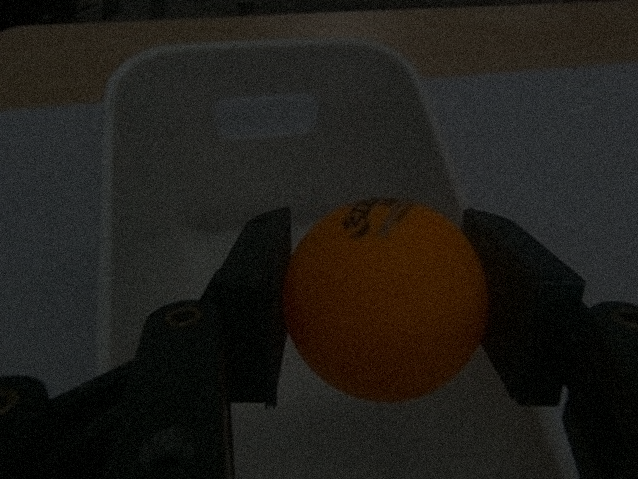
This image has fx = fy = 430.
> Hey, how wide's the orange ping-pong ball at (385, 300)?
I'd estimate 1.6 inches.
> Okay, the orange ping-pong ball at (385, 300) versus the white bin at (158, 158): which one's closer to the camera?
The orange ping-pong ball is the nearer one.
